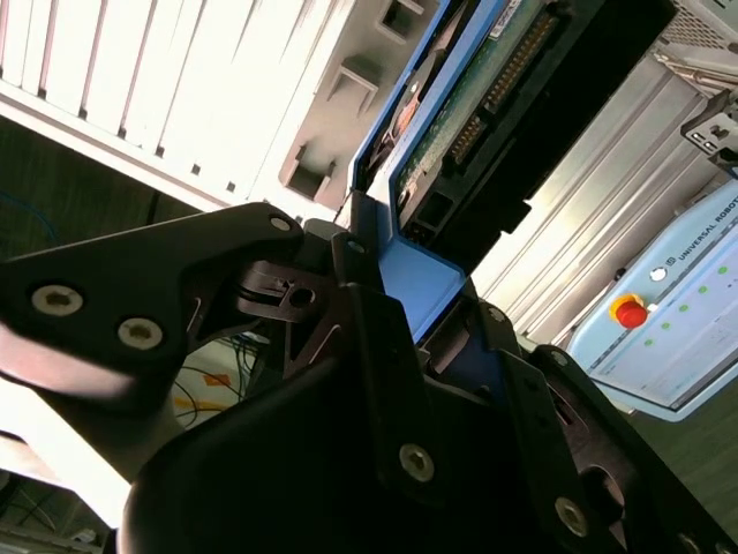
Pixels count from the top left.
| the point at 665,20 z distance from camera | 3.8 inches |
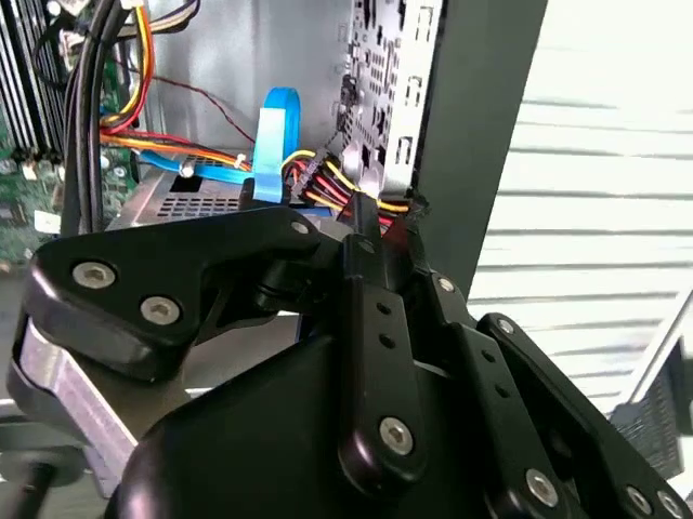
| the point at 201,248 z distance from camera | 3.5 inches |
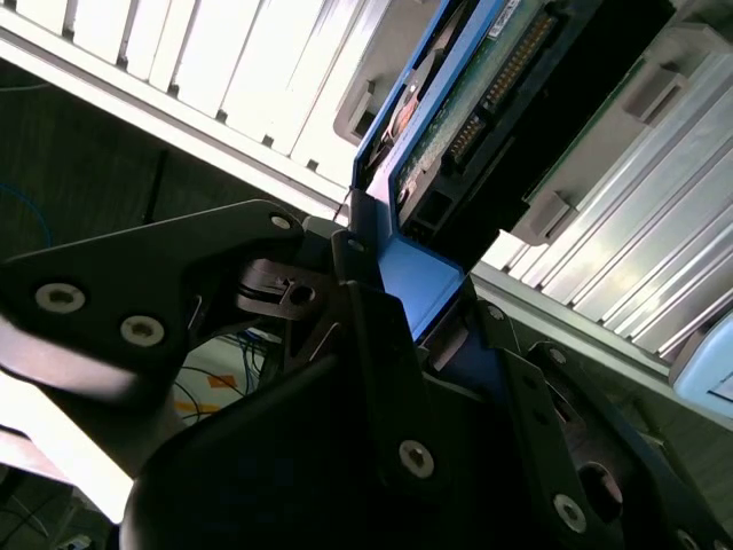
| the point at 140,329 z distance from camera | 2.7 inches |
